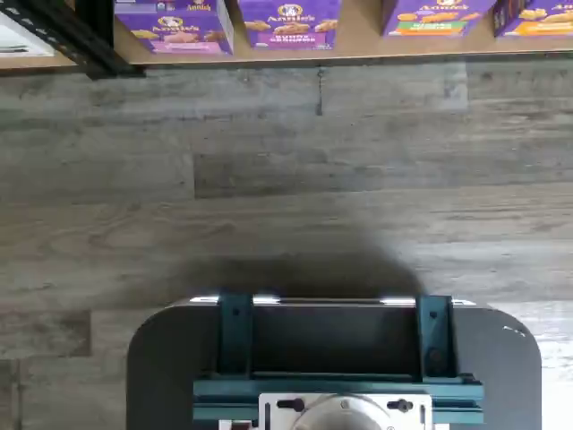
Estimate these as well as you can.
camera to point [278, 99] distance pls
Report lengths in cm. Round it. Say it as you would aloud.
Ninety-nine centimetres
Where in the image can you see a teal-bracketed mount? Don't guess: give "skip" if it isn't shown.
[331, 387]
